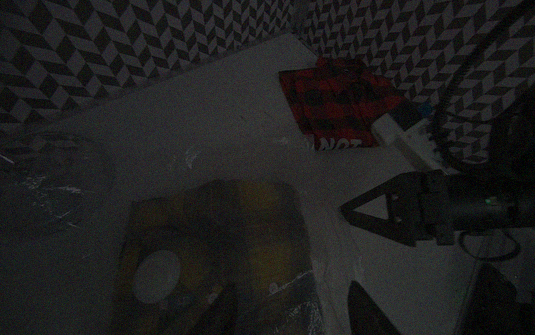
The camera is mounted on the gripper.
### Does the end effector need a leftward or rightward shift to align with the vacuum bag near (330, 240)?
right

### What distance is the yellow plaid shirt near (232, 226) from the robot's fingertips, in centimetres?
15.4 cm

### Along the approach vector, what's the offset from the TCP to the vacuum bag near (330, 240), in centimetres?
18.3 cm

